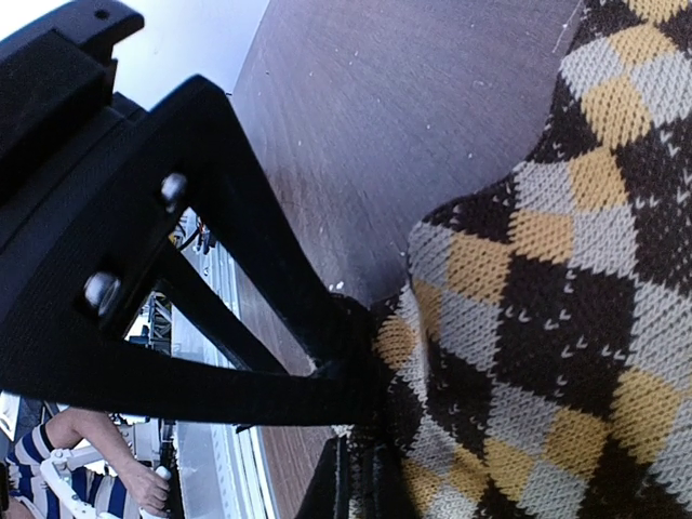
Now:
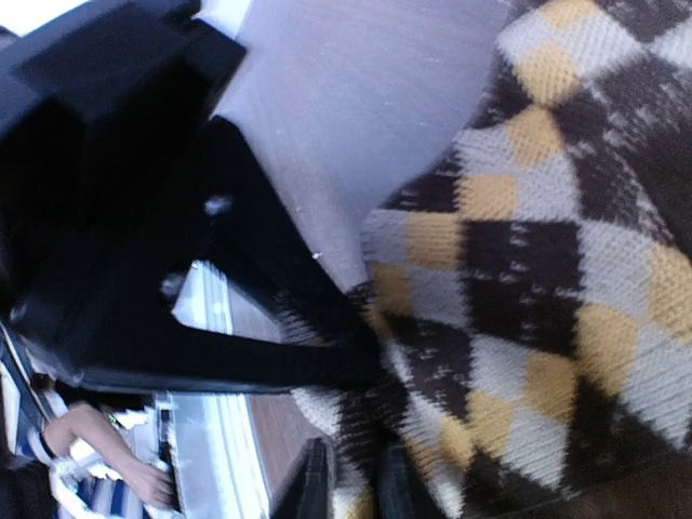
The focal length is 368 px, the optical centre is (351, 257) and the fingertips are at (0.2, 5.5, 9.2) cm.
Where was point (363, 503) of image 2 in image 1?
out of view
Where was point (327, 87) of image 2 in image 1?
[356, 100]
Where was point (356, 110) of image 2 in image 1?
[390, 130]
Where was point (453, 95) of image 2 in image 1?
[505, 126]
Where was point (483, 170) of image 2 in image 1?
[543, 208]
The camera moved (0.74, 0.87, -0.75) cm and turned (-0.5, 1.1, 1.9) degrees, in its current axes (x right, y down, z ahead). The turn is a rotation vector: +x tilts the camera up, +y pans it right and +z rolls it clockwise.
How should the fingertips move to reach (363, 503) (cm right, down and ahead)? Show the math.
Same point in image 1: out of view, so can't triangulate
Depth ~ 7.5 cm
Right of the camera ~ 0.3 cm
Down from the camera ~ 6.0 cm
From the fingertips = (right, down, depth) - fingertips = (0.3, 6.0, 7.5) - (0.2, 5.5, 9.2) = (0.1, 0.5, -1.7) cm
Between the fingers? yes
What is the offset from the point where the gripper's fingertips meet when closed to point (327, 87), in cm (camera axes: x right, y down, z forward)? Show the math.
Same point in image 1: (356, 100)
Lens distortion: too large to triangulate
Depth ~ 14.2 cm
Right of the camera ~ -1.0 cm
Down from the camera ~ -7.1 cm
From the fingertips = (right, down, depth) - fingertips = (-1.0, -7.1, 14.2) - (0.2, 5.5, 9.2) = (-1.2, -12.6, 5.0) cm
Between the fingers? no
